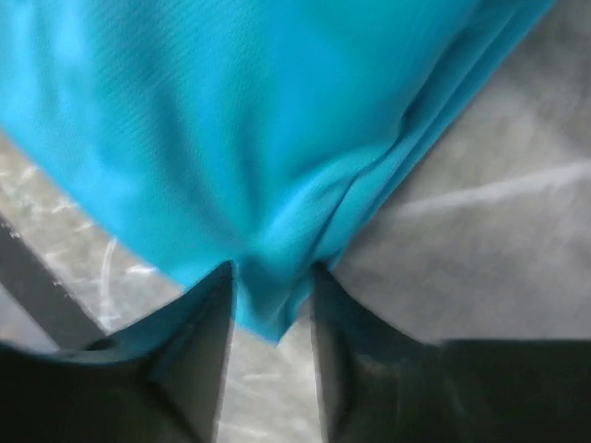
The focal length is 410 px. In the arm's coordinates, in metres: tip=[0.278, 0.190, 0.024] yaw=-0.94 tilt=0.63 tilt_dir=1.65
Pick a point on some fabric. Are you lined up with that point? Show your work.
Fabric: pixel (224, 118)
Going straight down, the gripper lands at: (271, 271)
Error right in the picture ≈ -0.004 m
Error up in the picture ≈ 0.060 m
Picture right, in the arm's axes = (cos(yaw), sin(yaw)) = (cos(-0.94), sin(-0.94)) = (0.590, -0.808)
Picture up, in the arm's axes = (-sin(yaw), cos(yaw)) = (0.808, 0.590)
Move = error right × picture right + error up × picture up = -0.004 × (0.590, -0.808) + 0.060 × (0.808, 0.590) = (0.046, 0.039) m
Goal = tip + move = (0.278, 0.190) + (0.046, 0.039) = (0.324, 0.229) m
Distance to move = √(0.046² + 0.039²) = 0.060 m
Lined up (within 0.02 m)? 0.060 ≥ 0.02, so no
